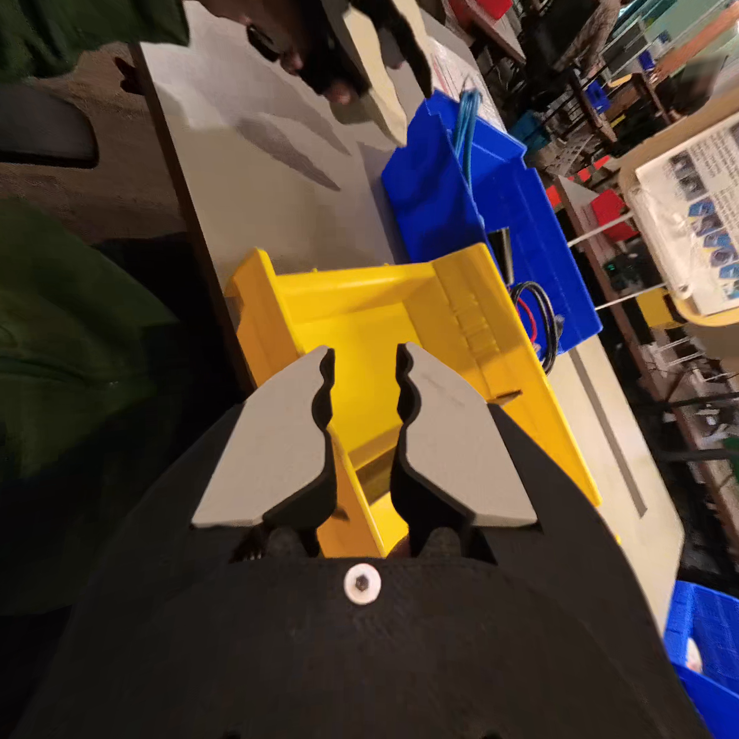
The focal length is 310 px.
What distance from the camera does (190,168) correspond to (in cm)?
25.0

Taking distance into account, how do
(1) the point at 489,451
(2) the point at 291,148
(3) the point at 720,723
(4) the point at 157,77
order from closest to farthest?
(1) the point at 489,451, (4) the point at 157,77, (2) the point at 291,148, (3) the point at 720,723

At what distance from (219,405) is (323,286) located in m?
0.17

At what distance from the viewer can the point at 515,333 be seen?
0.27 meters

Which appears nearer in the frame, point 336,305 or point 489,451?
point 489,451

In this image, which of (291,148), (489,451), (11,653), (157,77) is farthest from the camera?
(291,148)

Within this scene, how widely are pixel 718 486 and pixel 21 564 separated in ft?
7.18

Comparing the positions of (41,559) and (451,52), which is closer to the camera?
(41,559)

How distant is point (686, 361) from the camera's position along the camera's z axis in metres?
1.83

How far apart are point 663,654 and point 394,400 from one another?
253mm

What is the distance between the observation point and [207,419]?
0.29 meters

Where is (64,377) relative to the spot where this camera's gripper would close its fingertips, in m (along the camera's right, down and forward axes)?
(-0.212, 0.014, 0.072)

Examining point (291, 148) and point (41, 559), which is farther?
point (291, 148)

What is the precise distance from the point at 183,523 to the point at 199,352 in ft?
0.90

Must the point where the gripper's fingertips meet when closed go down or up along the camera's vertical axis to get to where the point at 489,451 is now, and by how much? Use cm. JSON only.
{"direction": "down", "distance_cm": 2.9}

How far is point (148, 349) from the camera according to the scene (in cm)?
27.1

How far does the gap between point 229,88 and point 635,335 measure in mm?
1879

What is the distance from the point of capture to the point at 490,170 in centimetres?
46.2

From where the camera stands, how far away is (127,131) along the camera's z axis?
1.07 metres

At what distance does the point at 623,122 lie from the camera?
4447 mm

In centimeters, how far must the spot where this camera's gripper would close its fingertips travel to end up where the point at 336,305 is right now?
12.9

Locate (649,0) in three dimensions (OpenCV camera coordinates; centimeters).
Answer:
(335.0, -440.8, 370.5)

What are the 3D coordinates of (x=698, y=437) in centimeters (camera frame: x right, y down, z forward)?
(153.7, 31.7, 144.9)

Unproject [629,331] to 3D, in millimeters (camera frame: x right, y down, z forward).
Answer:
(1240, -179, 1477)

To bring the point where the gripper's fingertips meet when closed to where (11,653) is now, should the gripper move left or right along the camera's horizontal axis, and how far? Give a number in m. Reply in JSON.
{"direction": "left", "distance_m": 0.217}

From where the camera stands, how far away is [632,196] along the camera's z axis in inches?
21.72

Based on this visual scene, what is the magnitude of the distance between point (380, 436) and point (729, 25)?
7.58 meters
